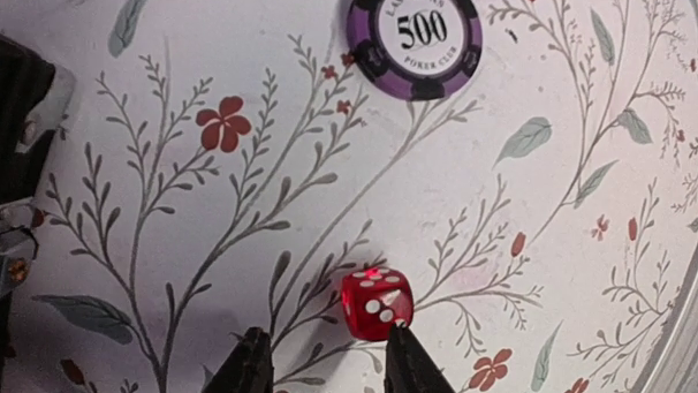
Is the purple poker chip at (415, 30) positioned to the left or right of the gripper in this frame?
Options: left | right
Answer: right
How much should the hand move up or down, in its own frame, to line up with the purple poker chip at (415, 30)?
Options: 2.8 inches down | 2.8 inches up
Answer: 2.8 inches up
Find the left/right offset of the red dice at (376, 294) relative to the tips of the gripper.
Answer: 0.4 inches to the right.
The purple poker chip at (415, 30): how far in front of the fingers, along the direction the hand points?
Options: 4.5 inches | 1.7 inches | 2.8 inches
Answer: 1.7 inches
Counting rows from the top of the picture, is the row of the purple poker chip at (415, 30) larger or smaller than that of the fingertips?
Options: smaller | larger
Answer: smaller
